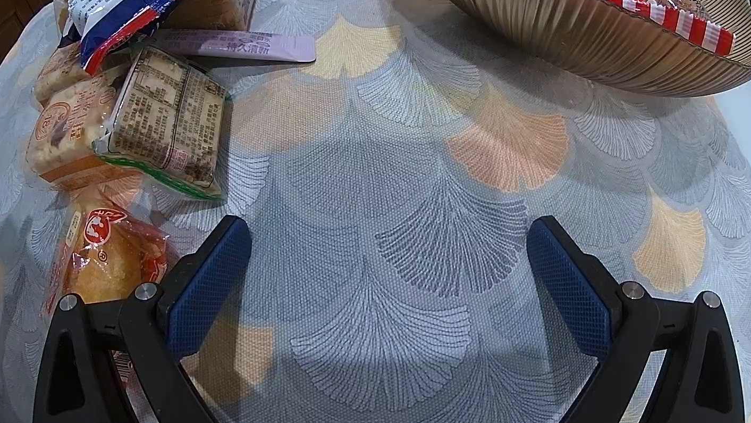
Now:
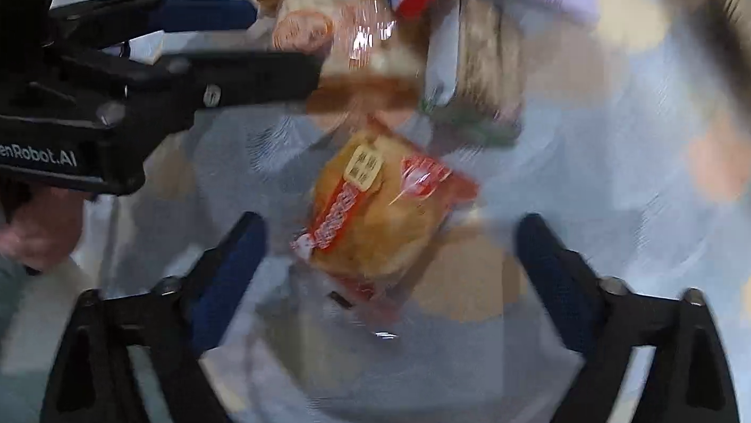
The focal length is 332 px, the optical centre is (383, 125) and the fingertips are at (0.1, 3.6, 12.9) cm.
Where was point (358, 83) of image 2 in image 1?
[85, 157]
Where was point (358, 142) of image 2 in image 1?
[76, 209]
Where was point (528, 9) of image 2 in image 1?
[245, 74]
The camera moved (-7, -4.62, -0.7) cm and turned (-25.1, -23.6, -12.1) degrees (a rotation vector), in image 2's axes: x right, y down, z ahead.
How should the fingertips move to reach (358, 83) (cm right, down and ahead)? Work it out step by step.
Match in image 1: (85, 157)
Lens distortion: large, but it mostly cancels out here
Without the rotation = (85, 157) rotated by (25.1, 23.6, 12.1) degrees = (274, -27)
Shift in y = -27 - 83 = -110 px
Pixels from centre = -27 - 125 = -152 px
Depth = (focal length · move down - pixels from centre · move ahead) / shift = (332 · (-4.62) - (-152) · (-0.7)) / (-110) = (-1533.84 - 106.4) / (-110) = -1640.24 / (-110) = 14.9 cm
Right of the camera = (x - centre x) · depth / focal length = (358 - 383) · 14.9 / 332 = -1.1 cm
Down from the camera = (y - centre y) · depth / focal length = (83 - 125) · 14.9 / 332 = -1.9 cm
From the fingertips = (right, down, depth) - fingertips = (-1.1, -1.9, 14.9) - (0.1, 3.6, 12.9) = (-1.2, -5.5, 2.0) cm
If I closed now, would that point be between the fingertips? no
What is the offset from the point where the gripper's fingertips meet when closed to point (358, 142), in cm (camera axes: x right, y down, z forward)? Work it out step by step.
Match in image 1: (76, 209)
Lens distortion: too large to triangulate
Depth by eye ≈ 14.5 cm
Right of the camera = (x - centre x) · depth / focal length = (358 - 383) · 14.5 / 332 = -1.1 cm
Down from the camera = (y - centre y) · depth / focal length = (142 - 125) · 14.5 / 332 = 0.7 cm
From the fingertips = (right, down, depth) - fingertips = (-1.1, 0.7, 14.5) - (0.1, 3.6, 12.9) = (-1.2, -2.9, 1.6) cm
If I closed now, would that point be between the fingertips? no
